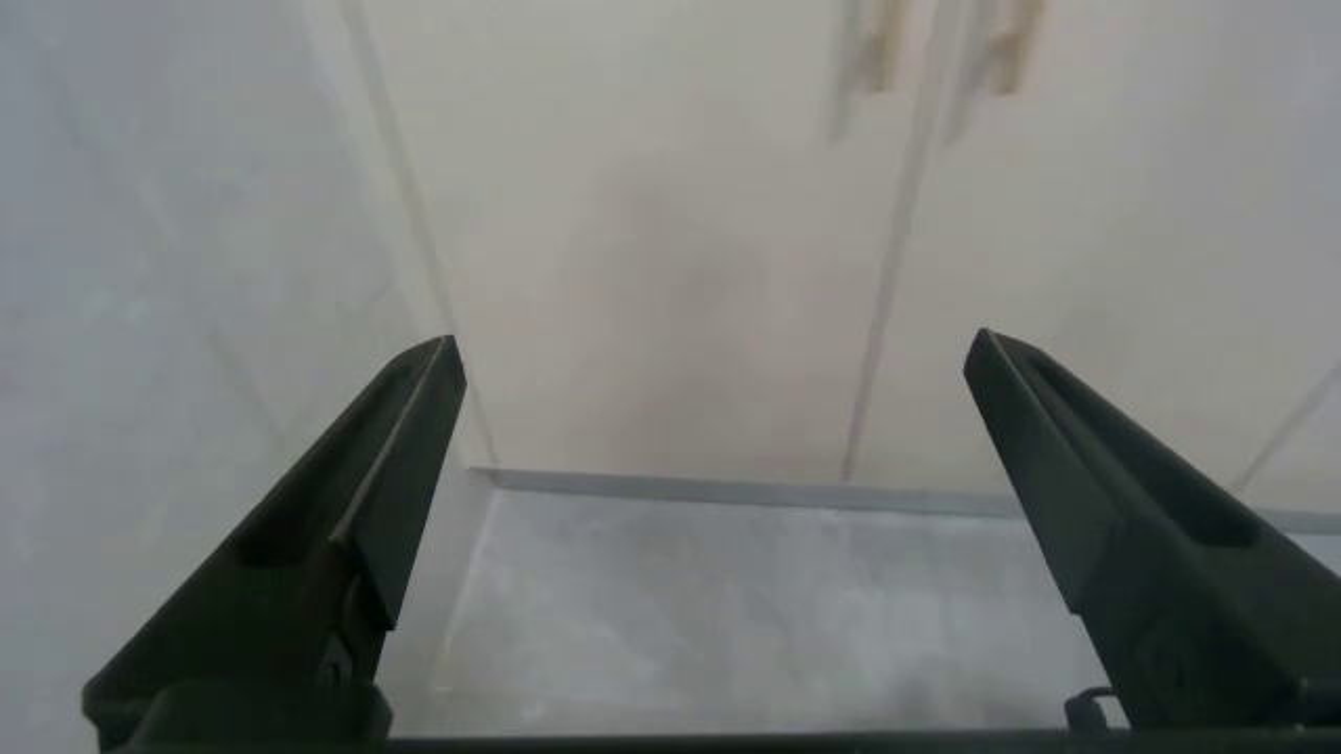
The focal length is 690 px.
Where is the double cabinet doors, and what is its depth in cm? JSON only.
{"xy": [692, 231], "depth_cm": 50.6}
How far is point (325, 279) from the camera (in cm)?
49.4
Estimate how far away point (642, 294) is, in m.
0.557
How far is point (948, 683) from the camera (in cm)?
69.3
